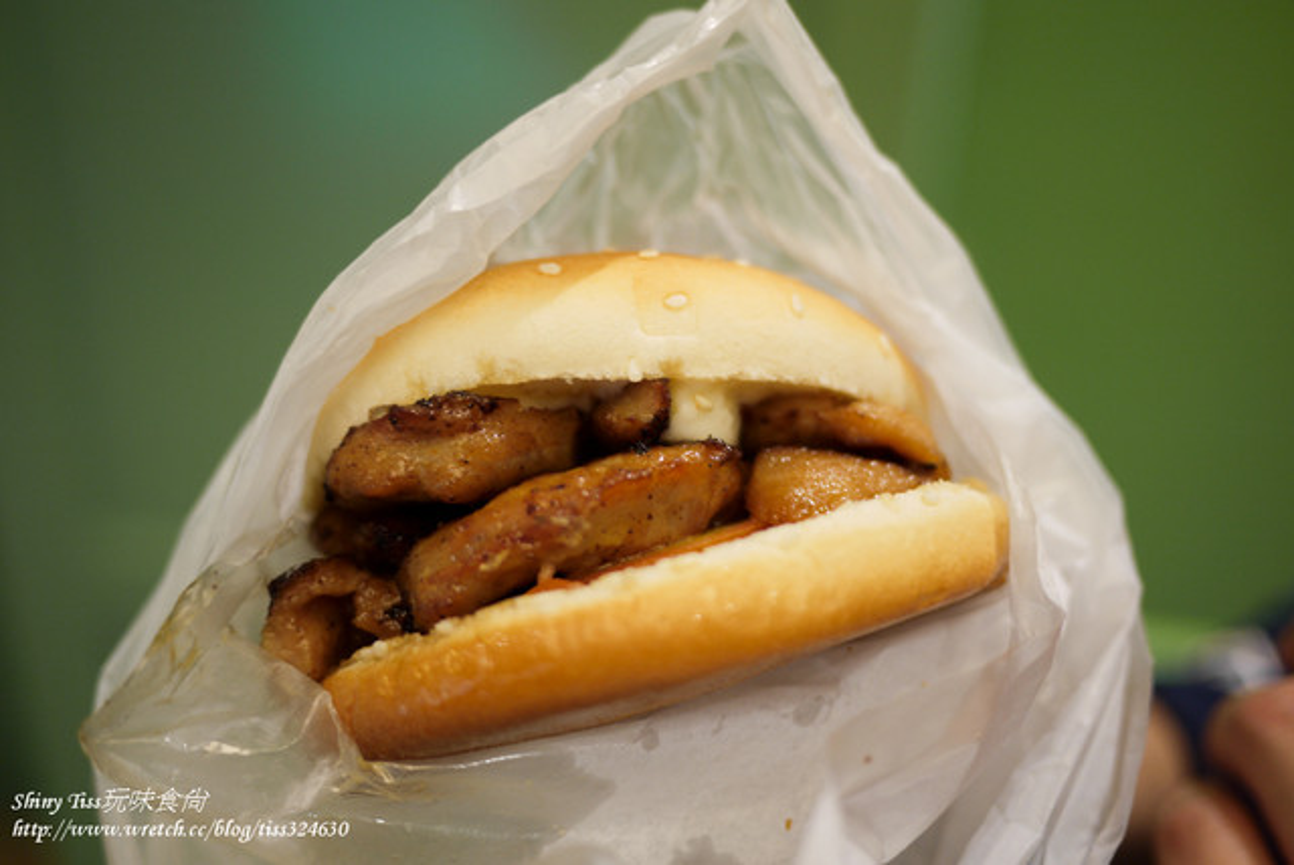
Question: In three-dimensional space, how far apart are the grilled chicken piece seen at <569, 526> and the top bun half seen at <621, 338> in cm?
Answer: 3.0

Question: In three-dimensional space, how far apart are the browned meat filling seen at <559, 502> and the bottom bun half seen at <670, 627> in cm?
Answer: 2.5

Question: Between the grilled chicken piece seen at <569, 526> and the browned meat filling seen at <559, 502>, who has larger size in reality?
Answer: browned meat filling

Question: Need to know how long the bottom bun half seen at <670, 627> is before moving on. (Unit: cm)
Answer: 9.6

